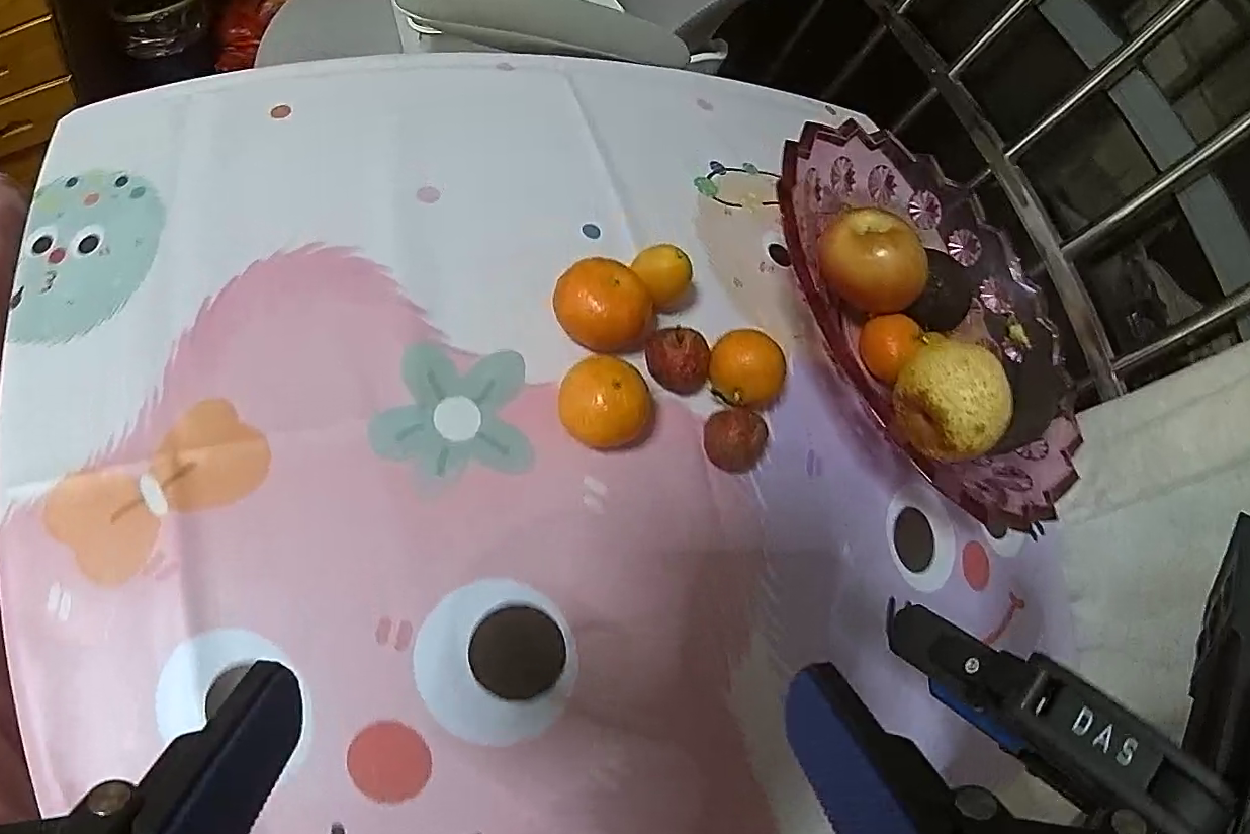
1. Would the orange @ (599, 303) be too wide to fit between fingers spread 0.02 metres apart?
[A] No
[B] Yes
B
2. What camera-frame translation would place the yellow round fruit @ (744, 361) exactly where the orange @ (599, 303) is (left/right, up/down, forward/back)?
[A] 0.071 metres left, 0.023 metres up, 0.011 metres back
[B] 0.071 metres right, 0.023 metres down, 0.011 metres back
[C] 0.071 metres left, 0.023 metres down, 0.011 metres back
[D] 0.071 metres right, 0.023 metres up, 0.011 metres back
A
